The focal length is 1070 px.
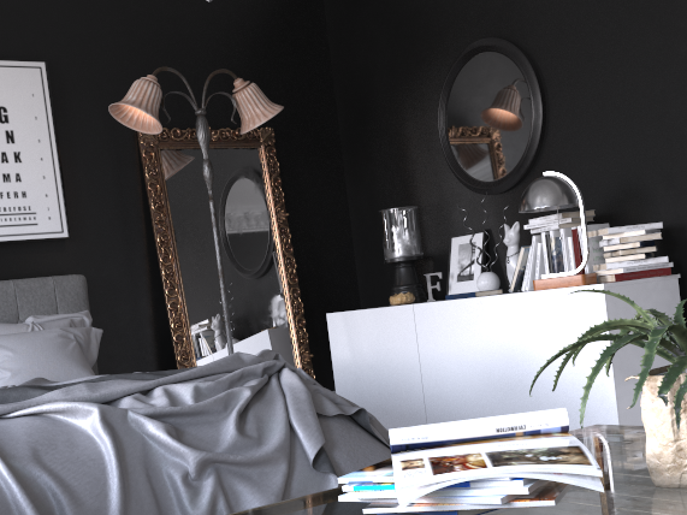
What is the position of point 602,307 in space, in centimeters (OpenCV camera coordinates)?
(123, 24, 500)

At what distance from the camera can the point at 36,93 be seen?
21.5ft

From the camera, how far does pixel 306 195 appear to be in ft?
25.0

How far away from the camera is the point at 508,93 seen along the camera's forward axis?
20.7 ft

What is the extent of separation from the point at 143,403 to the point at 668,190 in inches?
115

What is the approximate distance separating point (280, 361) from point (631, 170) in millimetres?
2333

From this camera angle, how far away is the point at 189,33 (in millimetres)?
7230

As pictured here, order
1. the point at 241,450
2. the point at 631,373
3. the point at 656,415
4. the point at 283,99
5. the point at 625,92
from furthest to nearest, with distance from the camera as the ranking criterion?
the point at 283,99, the point at 625,92, the point at 631,373, the point at 241,450, the point at 656,415

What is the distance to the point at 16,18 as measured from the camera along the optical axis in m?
6.59

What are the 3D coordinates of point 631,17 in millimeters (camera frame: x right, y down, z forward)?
(1489, -1237, 5584)

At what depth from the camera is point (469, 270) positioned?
21.8ft

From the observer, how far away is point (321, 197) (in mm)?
7678

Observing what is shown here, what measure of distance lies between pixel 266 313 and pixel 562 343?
252 cm

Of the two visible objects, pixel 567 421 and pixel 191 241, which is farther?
pixel 191 241

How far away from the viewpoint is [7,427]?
3.79m

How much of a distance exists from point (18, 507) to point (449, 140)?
4.06 metres

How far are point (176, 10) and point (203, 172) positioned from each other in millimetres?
1376

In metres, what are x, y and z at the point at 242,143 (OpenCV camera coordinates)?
(-0.67, -0.76, 7.30)

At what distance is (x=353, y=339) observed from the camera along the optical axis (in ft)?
22.1

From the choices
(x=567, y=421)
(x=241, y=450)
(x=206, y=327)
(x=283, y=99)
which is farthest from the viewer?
(x=283, y=99)

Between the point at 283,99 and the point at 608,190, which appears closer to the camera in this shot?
the point at 608,190

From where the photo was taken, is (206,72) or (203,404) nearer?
(203,404)

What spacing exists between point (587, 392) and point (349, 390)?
17.2 ft
